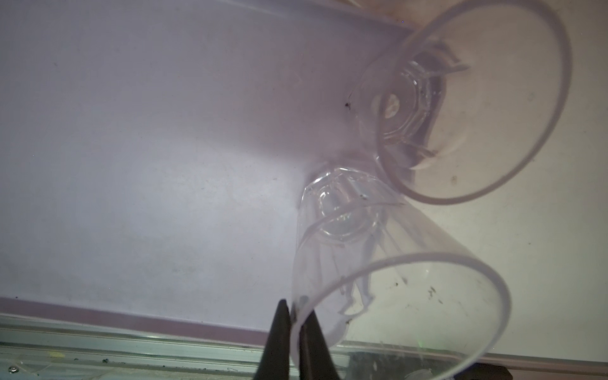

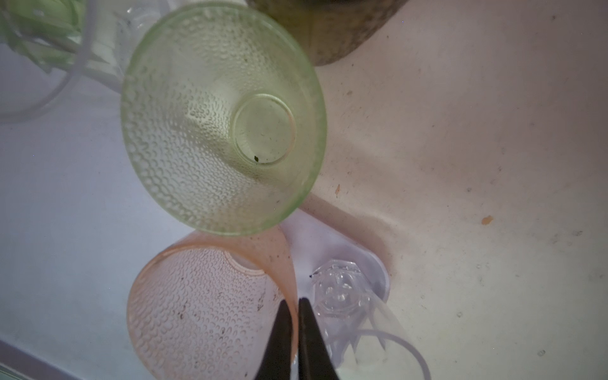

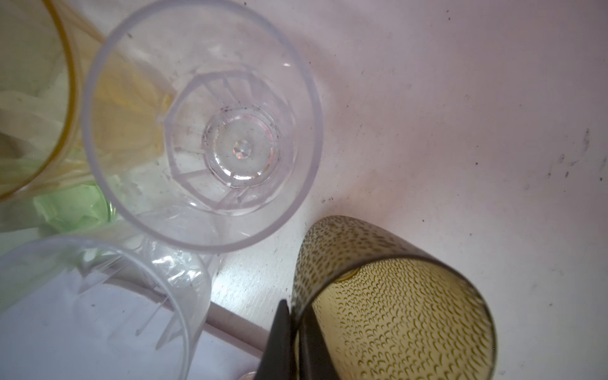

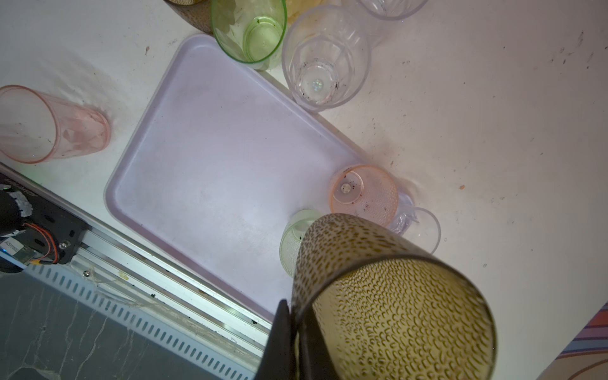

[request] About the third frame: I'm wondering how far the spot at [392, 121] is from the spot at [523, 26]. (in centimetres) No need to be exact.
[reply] 12 cm.
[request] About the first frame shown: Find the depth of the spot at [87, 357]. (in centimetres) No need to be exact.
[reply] 25 cm.
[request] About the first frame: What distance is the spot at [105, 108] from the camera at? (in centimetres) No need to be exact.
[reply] 14 cm.
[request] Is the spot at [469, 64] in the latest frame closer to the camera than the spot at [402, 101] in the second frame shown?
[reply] No.
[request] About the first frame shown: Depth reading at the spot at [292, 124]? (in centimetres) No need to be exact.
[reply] 15 cm.
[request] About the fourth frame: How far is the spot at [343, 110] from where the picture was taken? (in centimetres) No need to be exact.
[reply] 29 cm.
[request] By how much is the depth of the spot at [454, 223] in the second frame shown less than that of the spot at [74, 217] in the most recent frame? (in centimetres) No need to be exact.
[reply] 15 cm.
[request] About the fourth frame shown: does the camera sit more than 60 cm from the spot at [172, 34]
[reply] No.
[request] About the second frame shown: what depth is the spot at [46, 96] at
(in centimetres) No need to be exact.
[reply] 16 cm.
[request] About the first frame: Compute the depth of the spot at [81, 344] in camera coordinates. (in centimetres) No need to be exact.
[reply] 24 cm.
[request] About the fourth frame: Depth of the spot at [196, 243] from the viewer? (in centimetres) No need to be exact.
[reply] 32 cm.
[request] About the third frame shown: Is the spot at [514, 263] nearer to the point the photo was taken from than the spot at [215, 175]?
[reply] No.
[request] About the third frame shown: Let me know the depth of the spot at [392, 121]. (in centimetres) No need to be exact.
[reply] 17 cm.
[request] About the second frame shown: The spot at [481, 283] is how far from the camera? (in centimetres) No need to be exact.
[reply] 17 cm.
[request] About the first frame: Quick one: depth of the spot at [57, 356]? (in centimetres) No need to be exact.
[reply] 24 cm.
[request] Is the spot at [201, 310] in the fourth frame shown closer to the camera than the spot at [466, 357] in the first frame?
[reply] No.
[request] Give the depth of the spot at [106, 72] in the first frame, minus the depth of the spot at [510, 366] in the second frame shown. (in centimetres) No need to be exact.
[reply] -5 cm.
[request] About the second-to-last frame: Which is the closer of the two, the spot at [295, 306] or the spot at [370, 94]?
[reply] The spot at [295, 306].
